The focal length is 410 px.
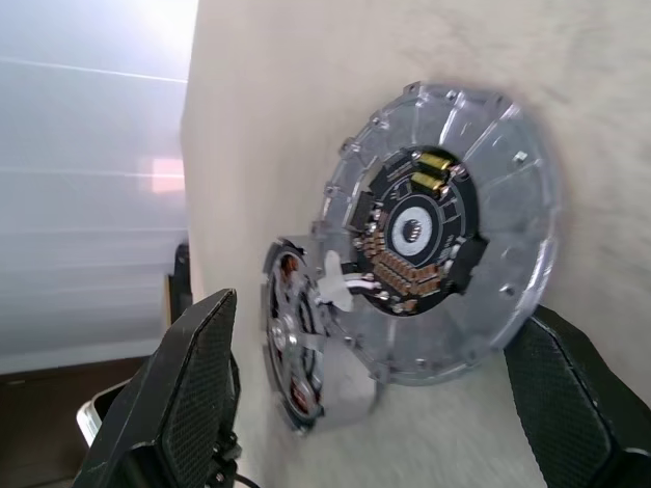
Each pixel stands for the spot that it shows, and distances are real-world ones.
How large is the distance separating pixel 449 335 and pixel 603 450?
0.142 ft

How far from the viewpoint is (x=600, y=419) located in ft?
0.21

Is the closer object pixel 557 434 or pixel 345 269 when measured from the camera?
pixel 557 434

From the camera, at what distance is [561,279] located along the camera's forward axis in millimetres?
94

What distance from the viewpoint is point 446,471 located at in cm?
13.0

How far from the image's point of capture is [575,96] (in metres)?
0.09

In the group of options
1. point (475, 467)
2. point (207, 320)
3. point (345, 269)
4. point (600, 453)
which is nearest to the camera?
point (600, 453)

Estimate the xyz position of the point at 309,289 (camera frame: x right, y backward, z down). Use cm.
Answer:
(-0.6, -16.3, 1.8)

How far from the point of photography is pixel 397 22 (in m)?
0.15

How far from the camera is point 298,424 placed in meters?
0.19

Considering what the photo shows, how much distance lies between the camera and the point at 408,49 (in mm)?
146

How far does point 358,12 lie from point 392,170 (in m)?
0.09

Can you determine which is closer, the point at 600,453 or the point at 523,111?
the point at 600,453

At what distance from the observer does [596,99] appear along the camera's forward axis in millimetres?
89

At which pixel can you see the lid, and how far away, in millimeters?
(449,237), 109 millimeters

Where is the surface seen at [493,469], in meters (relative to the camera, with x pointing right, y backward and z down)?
(0.046, -0.111, 0.061)

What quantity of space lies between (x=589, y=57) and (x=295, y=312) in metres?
0.13
